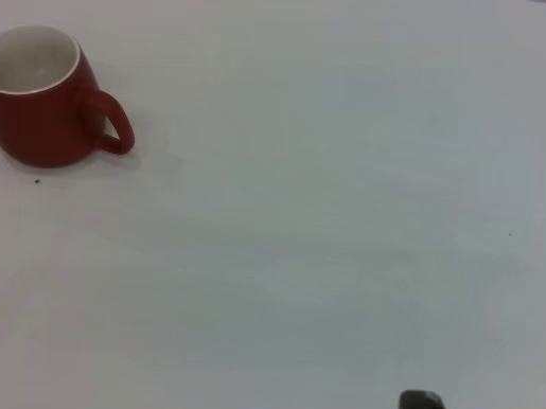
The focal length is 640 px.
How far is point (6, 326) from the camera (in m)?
0.472
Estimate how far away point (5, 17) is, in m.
0.627
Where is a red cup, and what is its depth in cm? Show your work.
Position in the image: (45, 106)
Edge pixels: (39, 27), (66, 163)
Size in the image = √((66 - 39)² + (163 - 27)²) = 139 px
Actual size ≈ 10.6 cm
Depth = focal length · actual size / size in the image = 640 · 10.6 / 139 = 48.8 cm
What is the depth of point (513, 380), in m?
0.481
